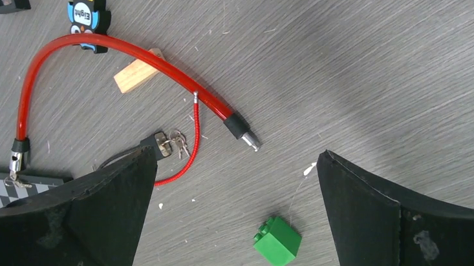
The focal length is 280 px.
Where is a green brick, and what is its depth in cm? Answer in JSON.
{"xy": [277, 240], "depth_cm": 29.9}
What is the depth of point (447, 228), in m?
0.056
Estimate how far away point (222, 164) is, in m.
0.339
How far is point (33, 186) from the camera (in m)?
0.496
